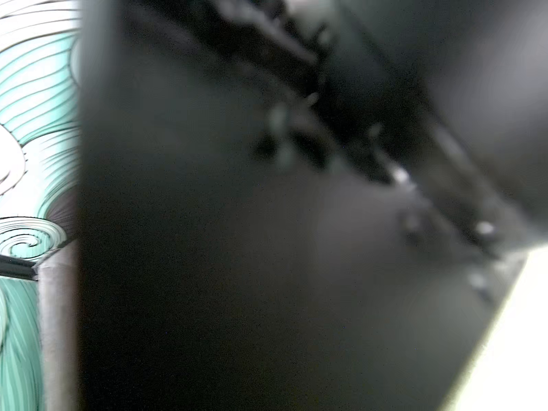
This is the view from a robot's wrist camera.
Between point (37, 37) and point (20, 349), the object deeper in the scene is point (20, 349).
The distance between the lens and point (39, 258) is 0.517 m.
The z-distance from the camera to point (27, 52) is 0.316 m.
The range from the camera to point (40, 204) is 0.451 m.
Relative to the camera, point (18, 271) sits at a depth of 0.470 m.
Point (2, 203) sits 0.412 m from the camera.
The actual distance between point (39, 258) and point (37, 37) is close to 0.444 m.
